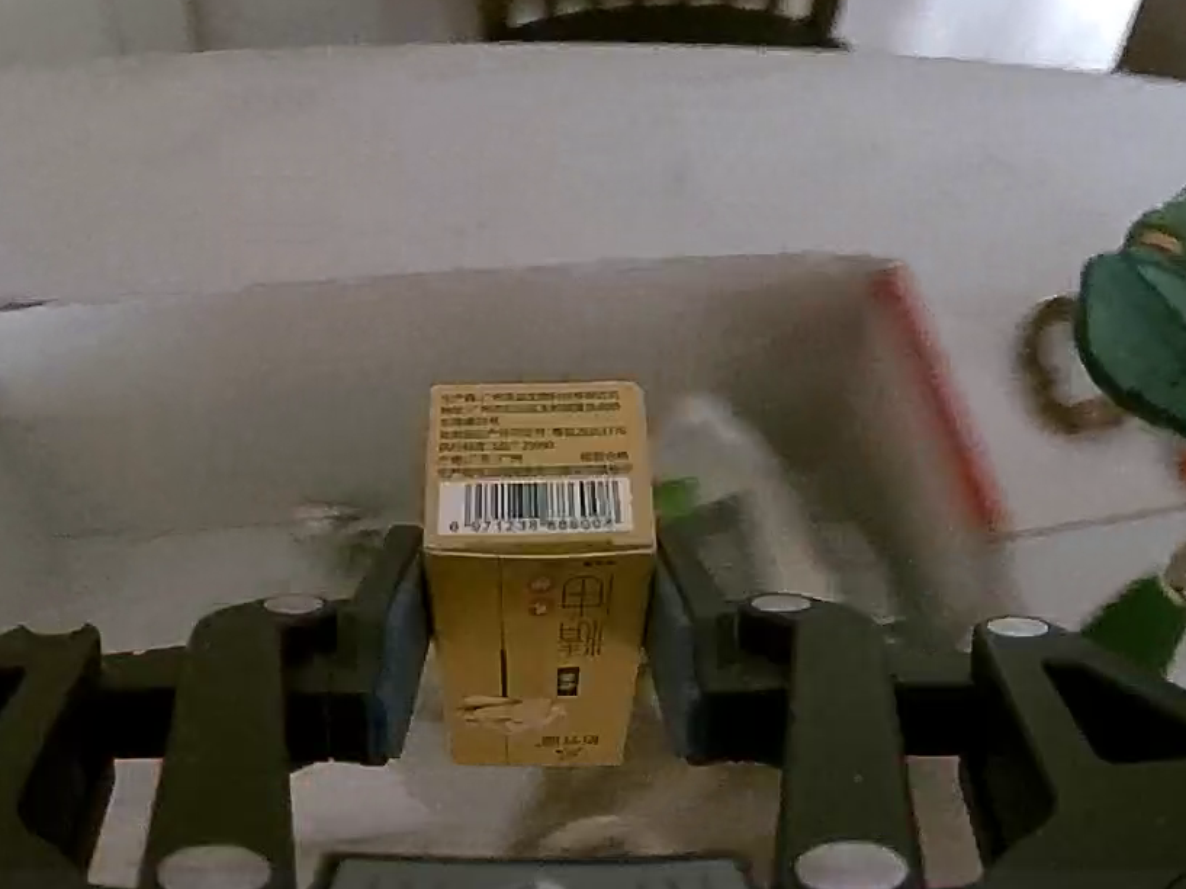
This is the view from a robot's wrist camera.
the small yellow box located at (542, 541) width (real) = 3 centimeters
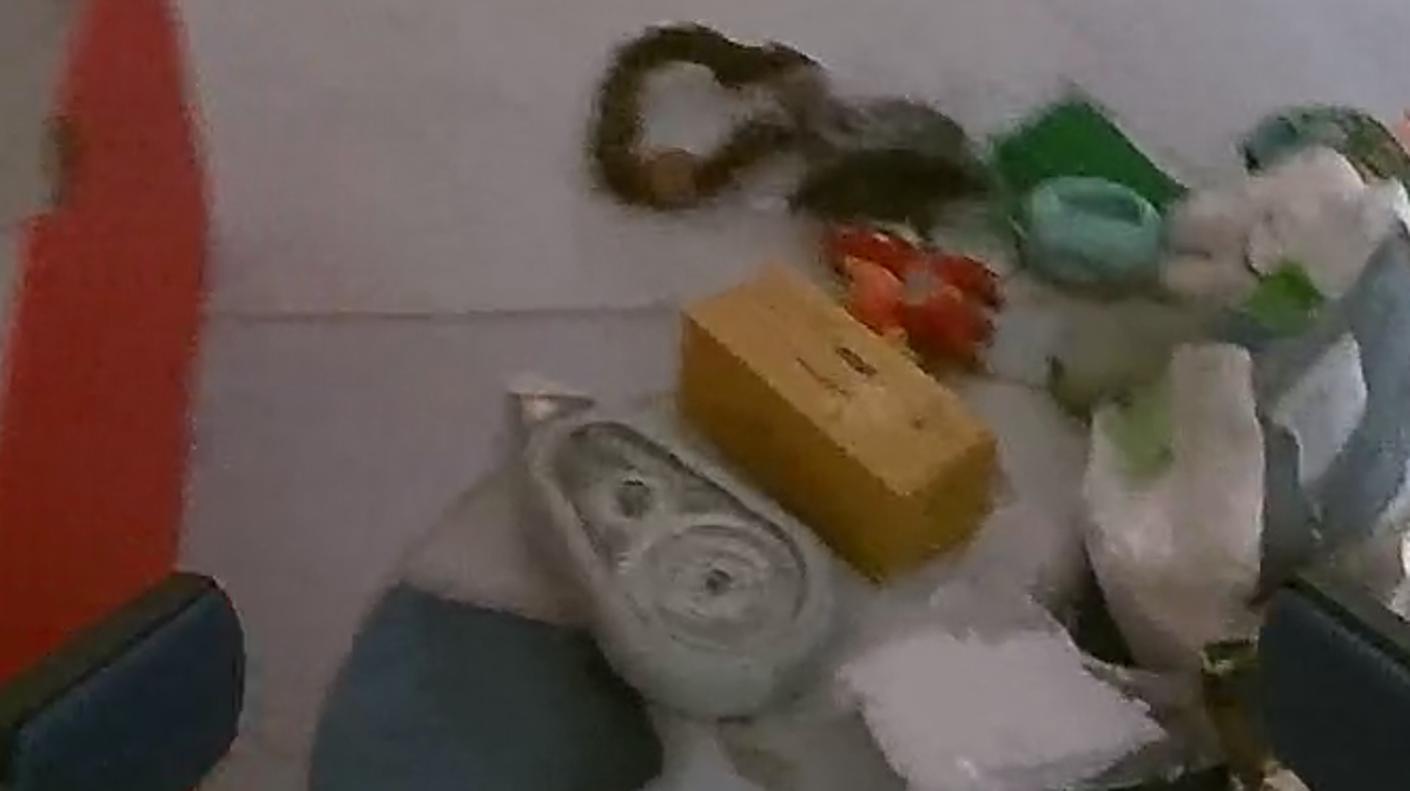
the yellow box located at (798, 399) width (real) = 4 centimeters
